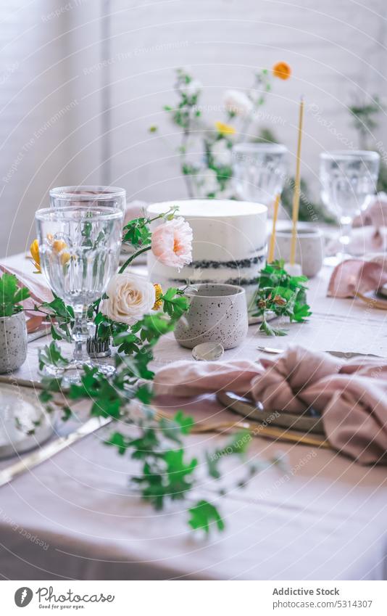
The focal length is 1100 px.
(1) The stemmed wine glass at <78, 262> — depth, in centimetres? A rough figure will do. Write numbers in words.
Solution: One hundred eight centimetres.
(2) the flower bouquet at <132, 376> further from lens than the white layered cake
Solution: No.
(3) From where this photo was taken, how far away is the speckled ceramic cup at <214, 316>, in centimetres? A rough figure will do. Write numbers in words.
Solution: One hundred twenty centimetres.
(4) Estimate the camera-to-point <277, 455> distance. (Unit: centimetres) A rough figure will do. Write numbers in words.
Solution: Ninety-eight centimetres.
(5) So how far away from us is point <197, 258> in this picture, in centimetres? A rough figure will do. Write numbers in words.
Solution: One hundred thirty-one centimetres.
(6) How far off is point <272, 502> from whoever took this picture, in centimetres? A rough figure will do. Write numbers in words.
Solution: Ninety-two centimetres.
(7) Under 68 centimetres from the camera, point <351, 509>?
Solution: No.
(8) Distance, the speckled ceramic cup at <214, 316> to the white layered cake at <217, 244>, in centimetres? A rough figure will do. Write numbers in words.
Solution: Thirteen centimetres.
